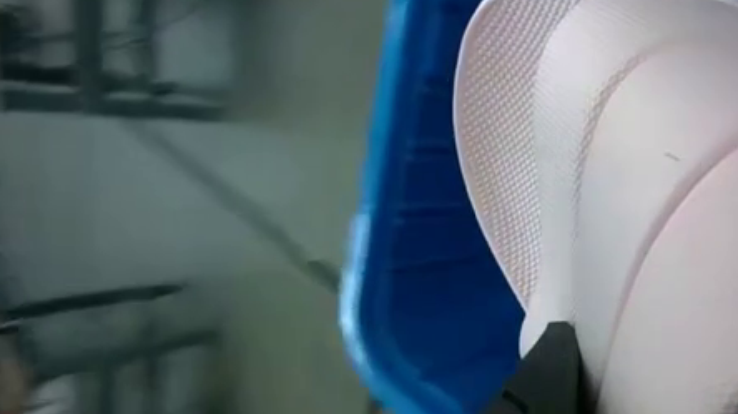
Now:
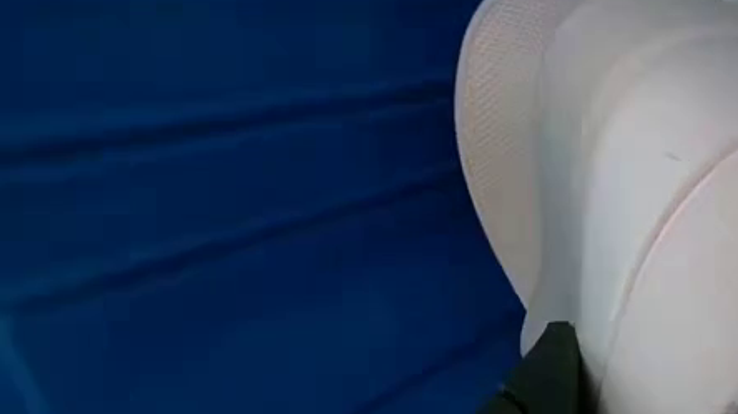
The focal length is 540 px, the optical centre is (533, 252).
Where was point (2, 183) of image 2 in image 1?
[406, 222]
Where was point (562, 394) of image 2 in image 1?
on the gripper
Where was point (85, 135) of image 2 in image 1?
[431, 207]
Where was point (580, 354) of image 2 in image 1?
on the gripper
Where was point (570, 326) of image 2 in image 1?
on the gripper
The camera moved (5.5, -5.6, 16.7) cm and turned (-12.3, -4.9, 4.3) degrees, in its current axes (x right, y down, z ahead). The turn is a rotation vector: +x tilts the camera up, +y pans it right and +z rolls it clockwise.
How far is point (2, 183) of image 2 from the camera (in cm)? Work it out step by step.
Same point in image 1: (406, 222)
Lens distortion: small
Corrected for the turn = (406, 222) rotated by (12.3, 4.9, -4.3) degrees = (444, 112)
Parallax in x = 444 − 2 = 442 px
Pixels from centre = 444 − 533 = -89 px
Depth = (focal length × move right − pixels from centre × move ahead) ÷ parallax = (540 × 5.5 − (-89) × 16.7) ÷ 442 = (2970 − (-1486.3)) ÷ 442 = 4456.3 ÷ 442 = 10.1 cm
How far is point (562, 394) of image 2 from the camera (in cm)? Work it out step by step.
Same point in image 1: it moves with the camera, so can't triangulate
Estimated depth ≈ 7.3 cm
